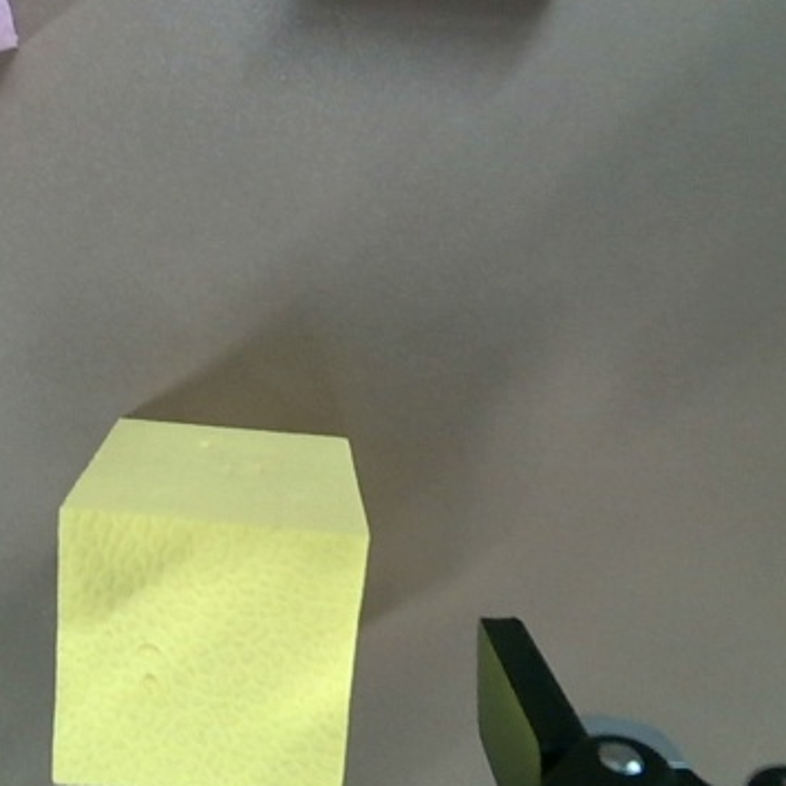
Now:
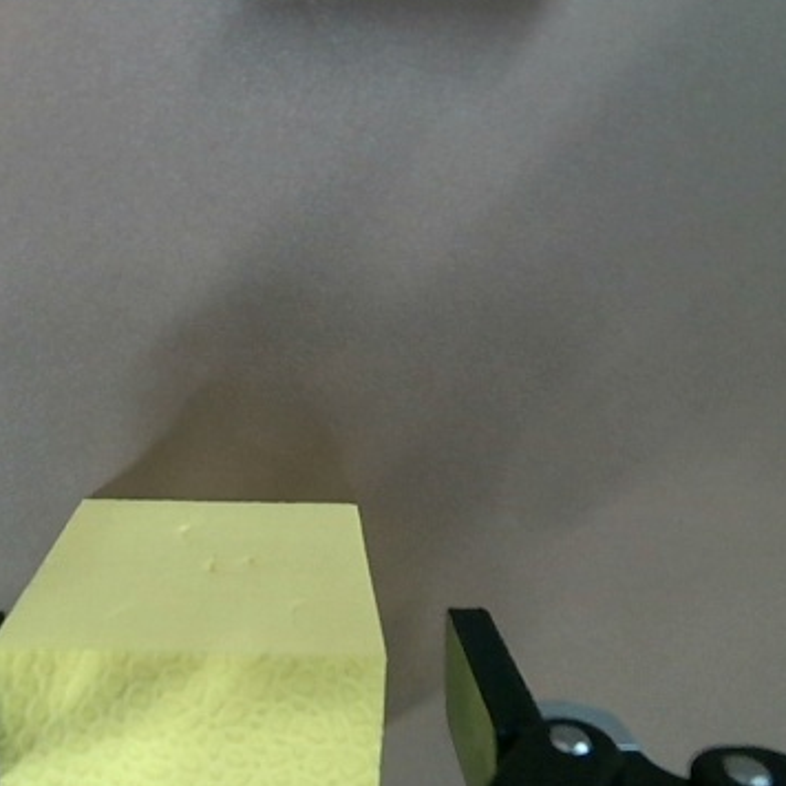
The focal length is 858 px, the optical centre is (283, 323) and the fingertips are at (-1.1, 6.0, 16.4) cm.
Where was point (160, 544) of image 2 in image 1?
[187, 452]
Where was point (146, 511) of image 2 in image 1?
[174, 429]
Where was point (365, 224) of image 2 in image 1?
[372, 205]
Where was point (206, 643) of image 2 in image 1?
[228, 517]
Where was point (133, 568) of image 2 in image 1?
[167, 467]
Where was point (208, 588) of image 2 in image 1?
[227, 484]
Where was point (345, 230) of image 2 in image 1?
[356, 209]
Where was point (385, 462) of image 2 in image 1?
[376, 404]
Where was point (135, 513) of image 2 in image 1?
[165, 430]
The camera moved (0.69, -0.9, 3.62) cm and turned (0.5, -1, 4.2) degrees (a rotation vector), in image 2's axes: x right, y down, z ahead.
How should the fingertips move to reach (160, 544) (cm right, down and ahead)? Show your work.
Match in image 1: (187, 452)
Lens distortion: small
Without the rotation = (187, 452) rotated by (-0.5, 1, -4.2) degrees = (212, 466)
Disparity in y = 466 - 544 = -78 px
Pixels from centre = 466 - 323 = 143 px
Depth = (focal length * move down - pixels from centre * move ahead) / disparity = (858 * (-0.9) - 143 * 3.62) / (-78) = (-772.2 - 517.66) / (-78) = -1289.86 / (-78) = 16.5 cm
Right of the camera = (x - centre x) * depth / focal length = (160 - 283) * 16.5 / 858 = -2.4 cm
Down from the camera = (y - centre y) * depth / focal length = (544 - 323) * 16.5 / 858 = 4.2 cm
Offset = (right, down, depth) - fingertips = (-2.4, 4.2, 16.5) - (-1.1, 6.0, 16.4) = (-1.3, -1.8, 0.1) cm
Between the fingers? maybe
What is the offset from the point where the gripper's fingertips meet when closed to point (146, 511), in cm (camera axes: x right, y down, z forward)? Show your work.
Match in image 1: (174, 429)
Lens distortion: small
Without the rotation = (174, 429) rotated by (-0.5, 1, -4.2) degrees = (197, 444)
Disparity in y = 444 - 511 = -67 px
Pixels from centre = 444 - 323 = 121 px
Depth = (focal length * move down - pixels from centre * move ahead) / disparity = (858 * (-0.9) - 121 * 3.62) / (-67) = (-772.2 - 438.02) / (-67) = -1210.22 / (-67) = 18.1 cm
Right of the camera = (x - centre x) * depth / focal length = (146 - 283) * 18.1 / 858 = -2.9 cm
Down from the camera = (y - centre y) * depth / focal length = (511 - 323) * 18.1 / 858 = 4.0 cm
Offset = (right, down, depth) - fingertips = (-2.9, 4.0, 18.1) - (-1.1, 6.0, 16.4) = (-1.8, -2.0, 1.7) cm
Between the fingers? no
